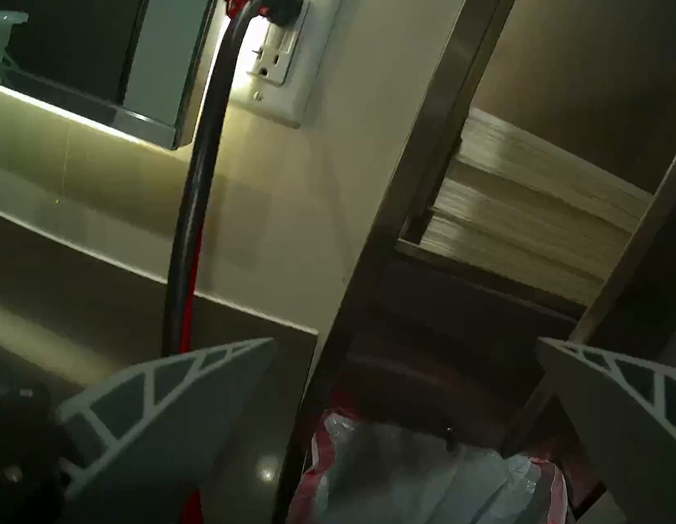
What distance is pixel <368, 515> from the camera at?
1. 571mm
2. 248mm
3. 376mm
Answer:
1.
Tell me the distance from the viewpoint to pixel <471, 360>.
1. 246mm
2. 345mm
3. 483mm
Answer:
3.
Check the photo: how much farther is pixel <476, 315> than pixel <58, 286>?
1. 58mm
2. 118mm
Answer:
2.
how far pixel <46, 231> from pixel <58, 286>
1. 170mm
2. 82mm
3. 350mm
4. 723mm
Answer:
2.
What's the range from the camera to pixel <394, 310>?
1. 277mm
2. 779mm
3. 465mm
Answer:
3.
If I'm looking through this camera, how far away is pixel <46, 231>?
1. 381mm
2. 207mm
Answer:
1.
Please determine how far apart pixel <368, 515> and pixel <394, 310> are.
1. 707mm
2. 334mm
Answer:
2.
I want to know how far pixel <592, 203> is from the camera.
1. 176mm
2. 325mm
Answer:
2.
